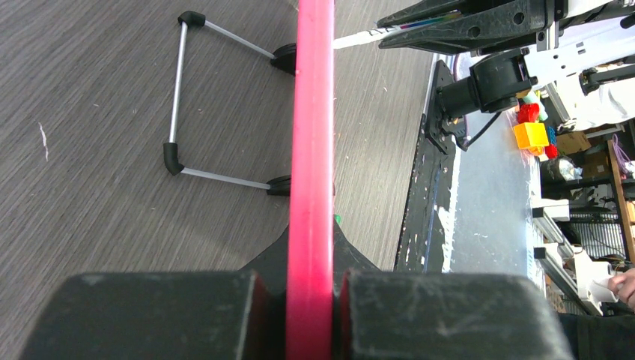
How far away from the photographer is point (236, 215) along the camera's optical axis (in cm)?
29.2

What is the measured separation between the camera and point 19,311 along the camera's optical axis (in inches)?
7.41

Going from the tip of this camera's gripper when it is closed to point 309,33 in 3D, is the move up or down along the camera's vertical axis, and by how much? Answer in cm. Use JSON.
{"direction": "up", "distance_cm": 5.2}

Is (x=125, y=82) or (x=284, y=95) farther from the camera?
(x=284, y=95)

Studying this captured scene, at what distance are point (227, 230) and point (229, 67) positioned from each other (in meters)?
0.159

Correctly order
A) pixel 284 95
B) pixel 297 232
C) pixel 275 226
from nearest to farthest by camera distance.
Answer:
pixel 297 232 → pixel 275 226 → pixel 284 95

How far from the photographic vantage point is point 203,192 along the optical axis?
0.906ft

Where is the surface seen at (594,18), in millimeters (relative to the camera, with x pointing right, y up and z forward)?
(220, 130, 254)

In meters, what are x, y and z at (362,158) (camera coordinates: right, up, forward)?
(0.060, 0.031, 0.428)

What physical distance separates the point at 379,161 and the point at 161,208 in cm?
29.3

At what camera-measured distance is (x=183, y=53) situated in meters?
0.288

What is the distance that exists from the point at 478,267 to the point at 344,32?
463 millimetres

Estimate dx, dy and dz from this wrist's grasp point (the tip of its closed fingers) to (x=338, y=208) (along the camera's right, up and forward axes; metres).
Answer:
(0.028, -0.013, 0.230)

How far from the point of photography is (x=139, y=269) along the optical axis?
233 millimetres

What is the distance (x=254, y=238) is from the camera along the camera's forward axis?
30.0cm

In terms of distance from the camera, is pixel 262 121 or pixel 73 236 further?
pixel 262 121

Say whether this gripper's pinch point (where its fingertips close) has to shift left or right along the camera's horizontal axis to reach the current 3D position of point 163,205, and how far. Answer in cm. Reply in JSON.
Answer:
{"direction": "left", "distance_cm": 11.8}

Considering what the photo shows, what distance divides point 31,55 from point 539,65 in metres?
0.588

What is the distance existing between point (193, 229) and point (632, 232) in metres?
3.091

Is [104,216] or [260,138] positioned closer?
[104,216]

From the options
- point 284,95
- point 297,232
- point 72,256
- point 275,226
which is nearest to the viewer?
point 297,232

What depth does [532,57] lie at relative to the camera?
0.477 metres

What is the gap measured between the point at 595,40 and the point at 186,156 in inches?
21.76

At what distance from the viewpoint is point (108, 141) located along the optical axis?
0.774ft

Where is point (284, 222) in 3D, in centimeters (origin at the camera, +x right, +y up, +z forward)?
(-3.3, -4.0, 32.6)

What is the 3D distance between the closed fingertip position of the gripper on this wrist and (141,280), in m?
0.117

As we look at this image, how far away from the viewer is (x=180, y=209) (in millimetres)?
261
